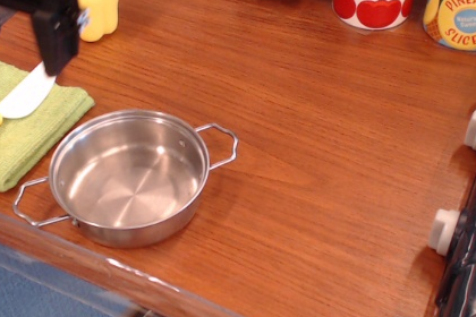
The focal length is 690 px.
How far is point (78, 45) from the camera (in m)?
0.41
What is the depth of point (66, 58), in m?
0.42
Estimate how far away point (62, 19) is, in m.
0.38
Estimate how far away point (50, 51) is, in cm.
39.2
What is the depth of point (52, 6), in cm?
37.5
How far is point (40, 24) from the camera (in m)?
0.38
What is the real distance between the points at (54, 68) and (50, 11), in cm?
4.1
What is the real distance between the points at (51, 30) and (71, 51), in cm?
4.3
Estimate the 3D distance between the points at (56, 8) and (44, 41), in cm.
2.2
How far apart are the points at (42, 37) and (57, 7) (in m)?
0.02
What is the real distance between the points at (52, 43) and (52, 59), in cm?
1.4
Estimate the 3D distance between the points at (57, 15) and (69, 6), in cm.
0.8
